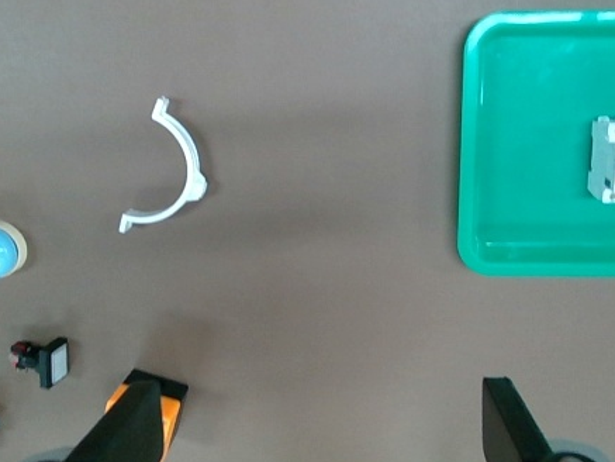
Prompt: quick check: the point at 591,64 or the point at 560,459 closer to cam?
Response: the point at 560,459

Prompt: I want to know how far the green tray is from the camera. (in centimeters)
Response: around 53.6 centimetres

Prompt: Straight-line distance, the point at 566,368 to the point at 465,245? (in centimeters)
Response: around 20.2 centimetres

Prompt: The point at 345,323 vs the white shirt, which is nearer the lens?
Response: no white shirt in view

